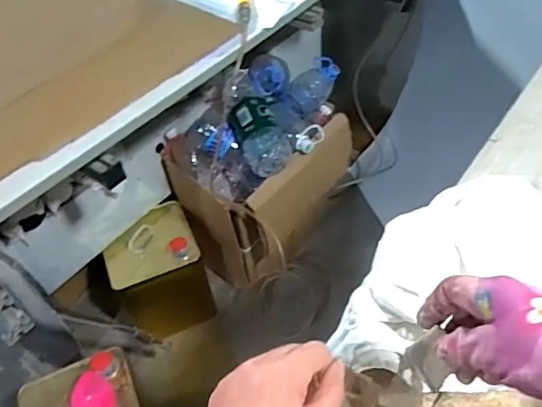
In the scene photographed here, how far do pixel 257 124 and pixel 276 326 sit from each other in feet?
2.102

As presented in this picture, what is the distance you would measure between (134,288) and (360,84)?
40.23 inches

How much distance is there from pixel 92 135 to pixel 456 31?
111.3 centimetres

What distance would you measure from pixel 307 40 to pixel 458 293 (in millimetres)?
1506

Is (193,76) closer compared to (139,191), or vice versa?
(193,76)

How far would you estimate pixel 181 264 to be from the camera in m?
1.405

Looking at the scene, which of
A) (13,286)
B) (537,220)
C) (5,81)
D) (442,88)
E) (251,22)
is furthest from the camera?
(442,88)

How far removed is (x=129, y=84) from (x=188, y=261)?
1.650 ft

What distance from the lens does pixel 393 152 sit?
1.821 metres

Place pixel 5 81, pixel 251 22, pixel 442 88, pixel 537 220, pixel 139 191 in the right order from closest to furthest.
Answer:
pixel 537 220
pixel 5 81
pixel 251 22
pixel 139 191
pixel 442 88

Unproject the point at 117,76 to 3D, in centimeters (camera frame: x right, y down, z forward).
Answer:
(-31.6, -26.1, 105.9)

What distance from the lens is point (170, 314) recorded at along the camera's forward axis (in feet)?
5.010

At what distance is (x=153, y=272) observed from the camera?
1.383 metres

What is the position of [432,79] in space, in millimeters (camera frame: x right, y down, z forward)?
(512, -393, 1628)

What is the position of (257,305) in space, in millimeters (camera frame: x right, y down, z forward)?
(-41, 313, 1575)

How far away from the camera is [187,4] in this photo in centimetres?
110.6

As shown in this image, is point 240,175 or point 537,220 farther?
point 240,175

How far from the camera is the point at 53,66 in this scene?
3.109ft

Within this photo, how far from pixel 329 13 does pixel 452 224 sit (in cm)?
127.2

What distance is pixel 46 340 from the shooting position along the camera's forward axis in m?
1.402

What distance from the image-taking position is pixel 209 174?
1410mm

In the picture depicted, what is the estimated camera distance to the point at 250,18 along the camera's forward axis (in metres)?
1.025

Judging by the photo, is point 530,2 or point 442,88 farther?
point 442,88
